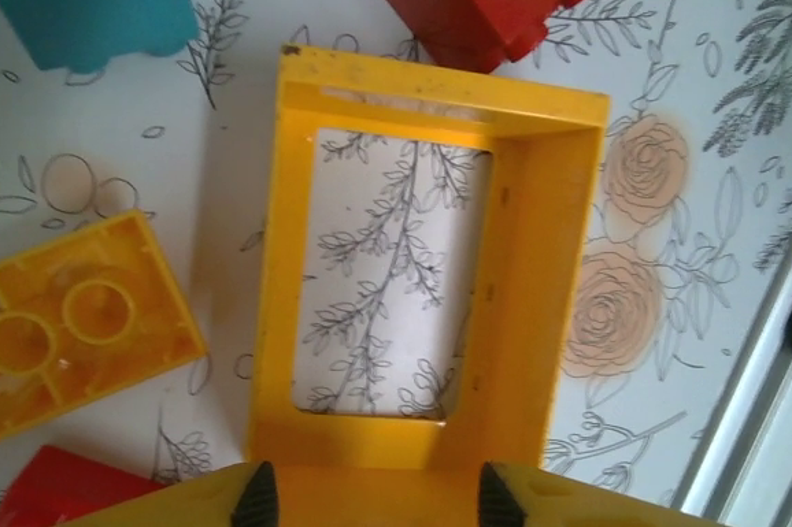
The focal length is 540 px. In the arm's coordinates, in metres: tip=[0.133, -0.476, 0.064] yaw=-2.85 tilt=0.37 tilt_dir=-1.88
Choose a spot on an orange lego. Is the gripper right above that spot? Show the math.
Orange lego: pixel (56, 326)
Going straight down, the gripper lands at: (338, 399)
Gap right in the image ≈ -0.057 m
Gap up in the image ≈ 0.028 m
Image right, in the arm's axes = (cos(yaw), sin(yaw)) = (cos(-2.85), sin(-2.85)) = (-0.958, -0.287)
Image up, in the arm's axes = (-sin(yaw), cos(yaw)) = (0.287, -0.958)
Move = gap right × image right + gap up × image up = -0.057 × (-0.958, -0.287) + 0.028 × (0.287, -0.958) = (0.063, -0.010) m
Target = tip + move = (0.133, -0.476) + (0.063, -0.010) = (0.196, -0.486) m
Distance to move = √(0.063² + (-0.010)²) = 0.064 m
Lined up (within 0.02 m)? 0.064 ≥ 0.02, so no
